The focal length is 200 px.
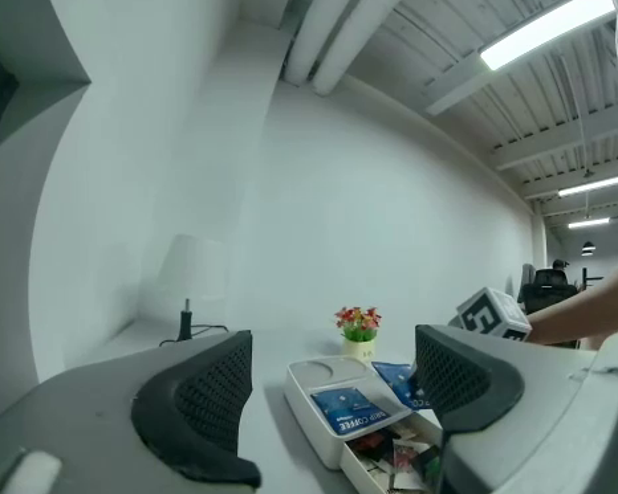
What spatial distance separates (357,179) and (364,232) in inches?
15.25

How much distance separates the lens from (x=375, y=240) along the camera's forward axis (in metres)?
1.383

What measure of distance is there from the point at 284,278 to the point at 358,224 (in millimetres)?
617

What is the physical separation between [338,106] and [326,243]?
1081 millimetres

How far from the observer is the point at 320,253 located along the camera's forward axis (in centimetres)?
124.1

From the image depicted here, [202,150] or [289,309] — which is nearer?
[202,150]

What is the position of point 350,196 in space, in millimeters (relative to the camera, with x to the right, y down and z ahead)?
(287, -347, 1327)

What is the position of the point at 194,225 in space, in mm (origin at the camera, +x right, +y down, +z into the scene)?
(-506, -85, 823)

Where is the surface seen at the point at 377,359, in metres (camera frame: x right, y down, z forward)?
(0.243, 0.422, 0.673)

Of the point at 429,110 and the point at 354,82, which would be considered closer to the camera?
the point at 354,82

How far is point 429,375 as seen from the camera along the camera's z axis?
0.073 metres

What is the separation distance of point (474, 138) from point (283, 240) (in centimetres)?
288.6

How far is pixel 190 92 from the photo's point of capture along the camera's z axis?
0.729 metres

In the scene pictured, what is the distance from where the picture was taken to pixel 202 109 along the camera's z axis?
824 mm

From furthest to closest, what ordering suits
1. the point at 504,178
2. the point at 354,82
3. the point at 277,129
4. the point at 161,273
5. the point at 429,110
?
the point at 504,178 > the point at 429,110 > the point at 354,82 > the point at 277,129 > the point at 161,273

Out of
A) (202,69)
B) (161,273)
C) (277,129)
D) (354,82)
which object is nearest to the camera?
(161,273)

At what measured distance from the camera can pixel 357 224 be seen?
1.335 meters

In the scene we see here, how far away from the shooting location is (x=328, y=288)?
125.2 cm

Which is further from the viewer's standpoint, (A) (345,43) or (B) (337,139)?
(B) (337,139)

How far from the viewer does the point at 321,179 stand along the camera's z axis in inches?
49.60

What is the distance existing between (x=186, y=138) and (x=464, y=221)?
2495 millimetres

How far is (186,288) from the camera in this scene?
19.82 inches

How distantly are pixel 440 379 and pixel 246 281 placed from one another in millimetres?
1110
